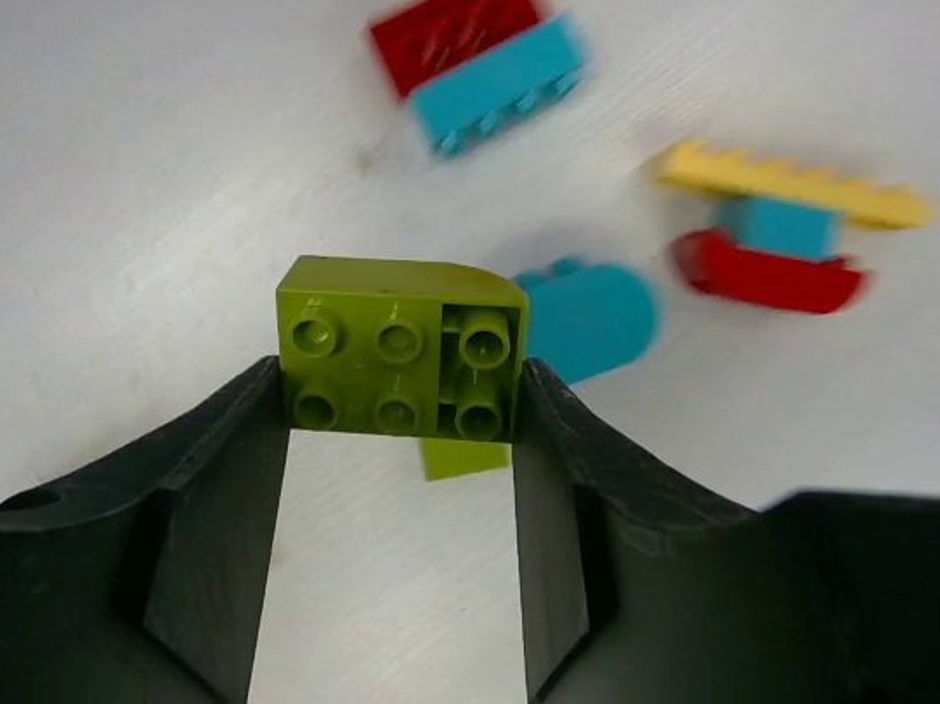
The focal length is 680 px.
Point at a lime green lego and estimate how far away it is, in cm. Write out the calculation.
Location: (392, 347)
Endpoints: (280, 340), (520, 356)
Apparent size = sqrt((520 - 280)^2 + (356 - 340)^2) = 241 px
Actual size ≈ 4.5 cm
Depth = focal length * actual size / apparent size = 680 * 4.5 / 241 = 12.7 cm
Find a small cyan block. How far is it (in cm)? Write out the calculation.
Location: (526, 71)
Endpoints: (423, 127), (580, 46)
Apparent size = sqrt((580 - 423)^2 + (127 - 46)^2) = 177 px
Actual size ≈ 5.9 cm
Depth = focal length * actual size / apparent size = 680 * 5.9 / 177 = 22.7 cm
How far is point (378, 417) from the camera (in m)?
0.127
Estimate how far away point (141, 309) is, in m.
0.264
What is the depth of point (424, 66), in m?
0.233
